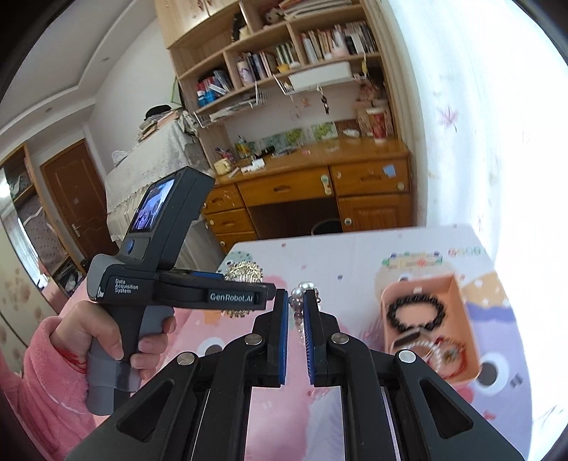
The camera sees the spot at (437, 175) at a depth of 18.6 inches.
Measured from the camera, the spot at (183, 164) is 49.8 inches away.
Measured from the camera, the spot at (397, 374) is 2.2 inches away.
